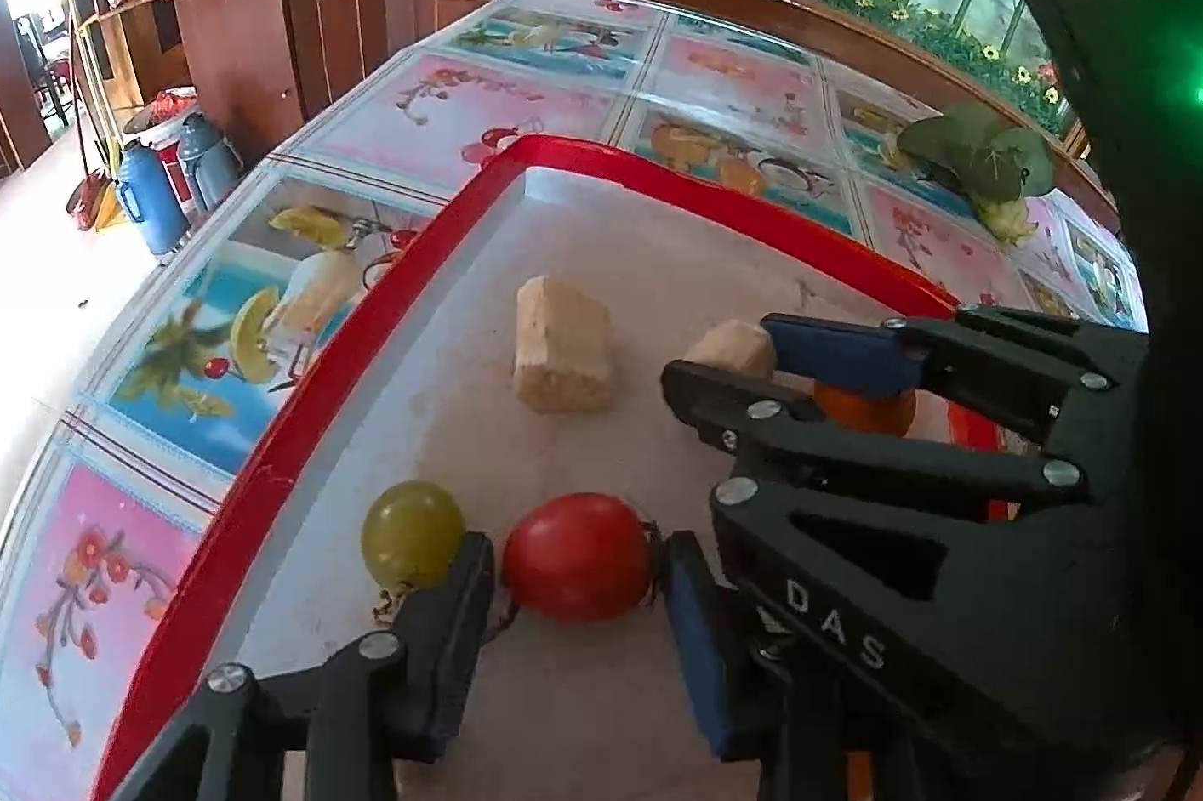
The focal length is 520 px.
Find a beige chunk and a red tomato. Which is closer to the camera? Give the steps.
Beige chunk: at (566, 372), depth ~ 13.2 cm
Red tomato: at (575, 560), depth ~ 10.2 cm
Comparison: 10.2 < 13.2
Closer to the camera: red tomato
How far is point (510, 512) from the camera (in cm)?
13.4
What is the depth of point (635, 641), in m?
0.120
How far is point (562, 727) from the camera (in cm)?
10.7
